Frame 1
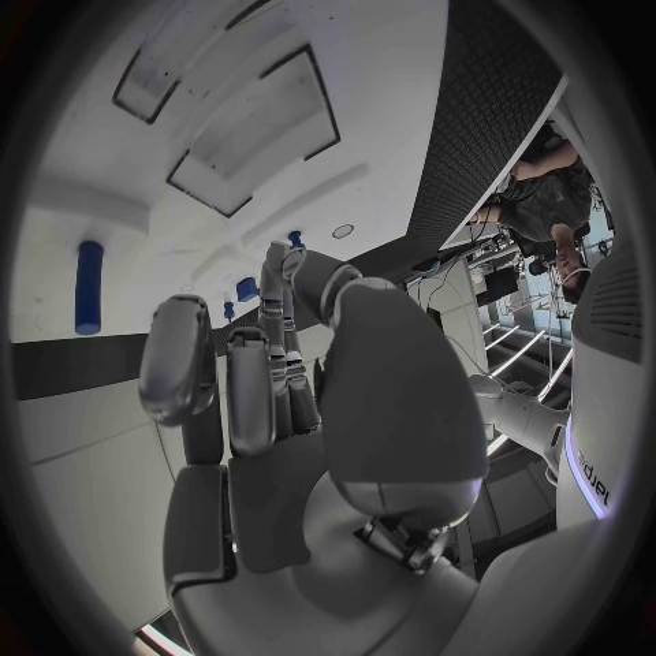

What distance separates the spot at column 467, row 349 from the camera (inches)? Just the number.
45.1
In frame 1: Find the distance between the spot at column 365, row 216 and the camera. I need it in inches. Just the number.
6.7
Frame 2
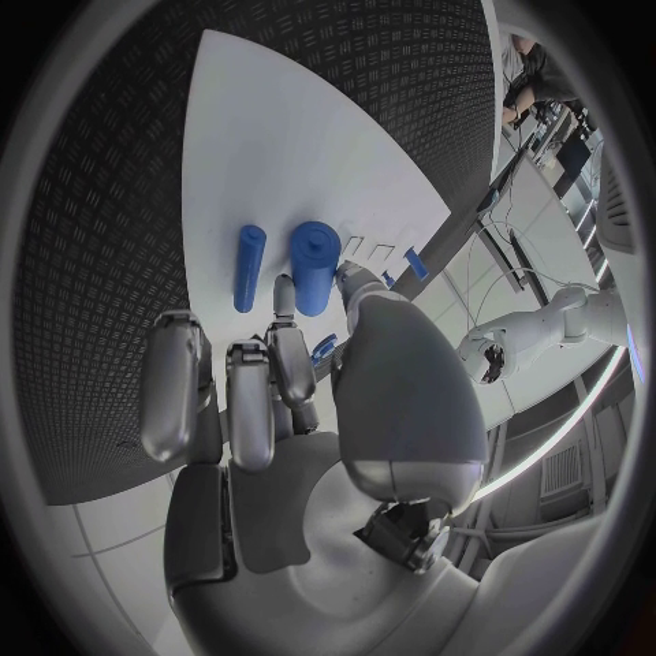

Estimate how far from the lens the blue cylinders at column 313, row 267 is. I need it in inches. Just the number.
4.2
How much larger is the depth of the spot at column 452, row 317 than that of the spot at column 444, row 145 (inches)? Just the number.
51.5
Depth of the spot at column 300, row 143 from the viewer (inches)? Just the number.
2.8
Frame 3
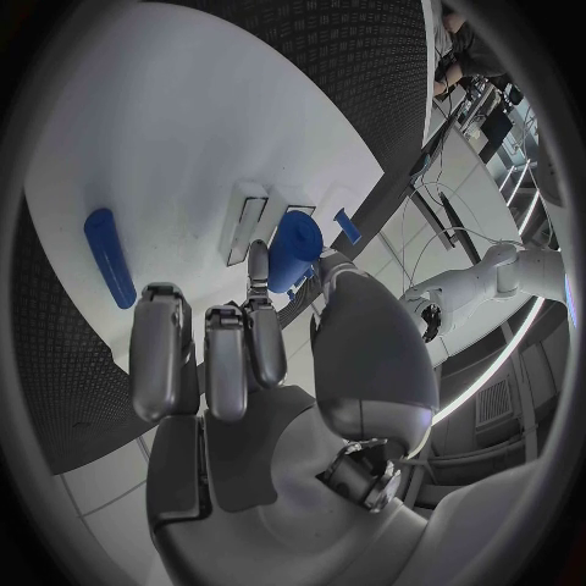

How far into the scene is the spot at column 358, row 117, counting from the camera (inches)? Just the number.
4.4
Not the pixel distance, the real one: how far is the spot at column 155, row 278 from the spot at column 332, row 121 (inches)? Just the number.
6.3
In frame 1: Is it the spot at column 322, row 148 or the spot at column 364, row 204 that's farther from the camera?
spot at column 364, row 204
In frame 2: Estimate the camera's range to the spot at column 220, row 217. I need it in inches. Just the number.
3.0
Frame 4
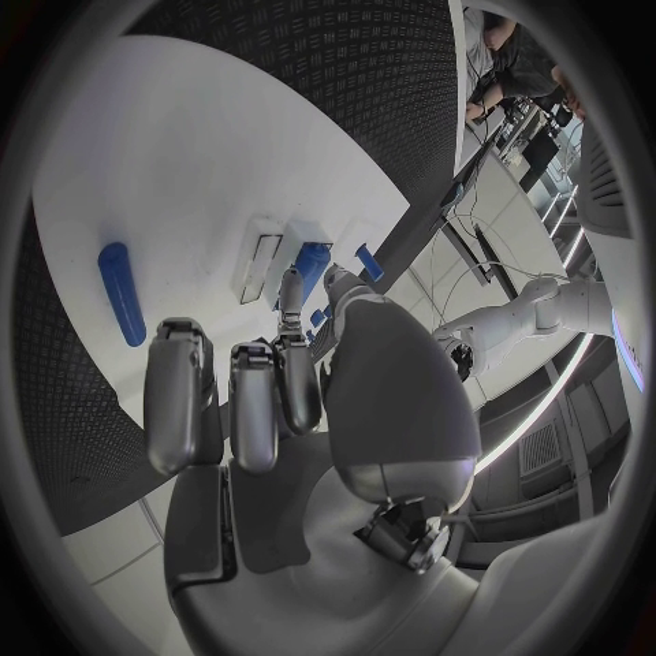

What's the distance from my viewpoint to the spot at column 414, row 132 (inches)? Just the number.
5.4
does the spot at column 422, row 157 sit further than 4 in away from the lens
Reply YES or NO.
YES
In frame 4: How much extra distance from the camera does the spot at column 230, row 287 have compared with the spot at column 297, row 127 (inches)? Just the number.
2.0
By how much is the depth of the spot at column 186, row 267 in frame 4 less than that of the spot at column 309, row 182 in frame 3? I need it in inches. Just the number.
2.0
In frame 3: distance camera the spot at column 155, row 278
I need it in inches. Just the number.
3.5
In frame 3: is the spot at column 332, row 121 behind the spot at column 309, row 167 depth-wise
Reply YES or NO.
NO
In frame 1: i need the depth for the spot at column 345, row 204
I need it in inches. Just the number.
5.5
